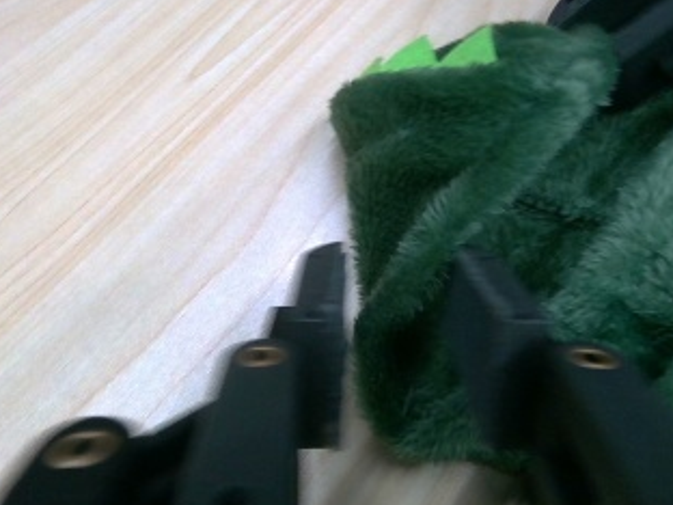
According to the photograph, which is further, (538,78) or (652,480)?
(538,78)

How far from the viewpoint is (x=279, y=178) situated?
0.144 meters

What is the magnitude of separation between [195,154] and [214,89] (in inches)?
1.07

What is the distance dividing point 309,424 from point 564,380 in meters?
0.038

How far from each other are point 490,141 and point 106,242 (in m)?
0.110

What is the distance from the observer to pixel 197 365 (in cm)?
12.1

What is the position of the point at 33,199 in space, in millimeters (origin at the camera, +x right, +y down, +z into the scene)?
(-92, -16, 144)

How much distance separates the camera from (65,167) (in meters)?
0.149

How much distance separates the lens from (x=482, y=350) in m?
0.077

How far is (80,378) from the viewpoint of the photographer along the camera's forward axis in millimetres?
120

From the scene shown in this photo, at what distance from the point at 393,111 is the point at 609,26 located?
67mm

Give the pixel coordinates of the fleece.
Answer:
(654, 242)

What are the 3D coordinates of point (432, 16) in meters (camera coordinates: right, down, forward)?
(0.036, -0.089, 0.173)

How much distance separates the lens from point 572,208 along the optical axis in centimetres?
9.7

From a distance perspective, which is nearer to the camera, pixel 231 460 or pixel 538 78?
pixel 231 460

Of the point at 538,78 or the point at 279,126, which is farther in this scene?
the point at 279,126

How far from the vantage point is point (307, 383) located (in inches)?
2.85

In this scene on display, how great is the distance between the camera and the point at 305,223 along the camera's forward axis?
0.451 feet
